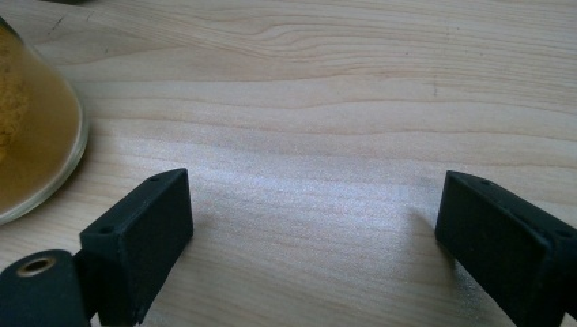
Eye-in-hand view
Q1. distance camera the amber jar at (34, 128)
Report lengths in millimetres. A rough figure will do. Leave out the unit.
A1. 49

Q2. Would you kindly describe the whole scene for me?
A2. The view looks down on a pale surface with a wood-grain pattern, with black gripper parts reaching in from the lower left and lower right. At the left edge, part of a rounded, clear-rimmed container with yellowish-brown contents is visible. The area between the gripper parts is empty, and a small dark object just peeks in at the top left.

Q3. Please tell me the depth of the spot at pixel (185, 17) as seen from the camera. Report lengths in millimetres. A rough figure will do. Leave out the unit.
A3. 81

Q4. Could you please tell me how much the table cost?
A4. Sorry, I can't tell from the photo.

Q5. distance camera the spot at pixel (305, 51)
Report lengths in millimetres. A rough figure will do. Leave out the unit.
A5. 73

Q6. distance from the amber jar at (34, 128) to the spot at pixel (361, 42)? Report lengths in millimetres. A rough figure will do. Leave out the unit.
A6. 69

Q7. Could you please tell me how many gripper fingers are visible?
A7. Two gripper fingers.

